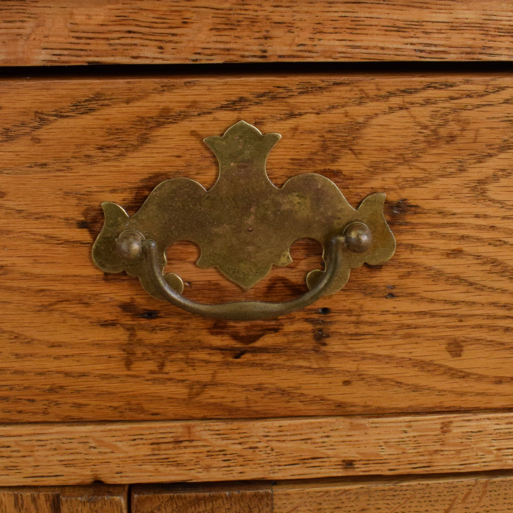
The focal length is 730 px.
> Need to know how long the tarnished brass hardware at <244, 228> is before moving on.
~9.9 cm
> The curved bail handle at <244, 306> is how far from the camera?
~25.1 cm
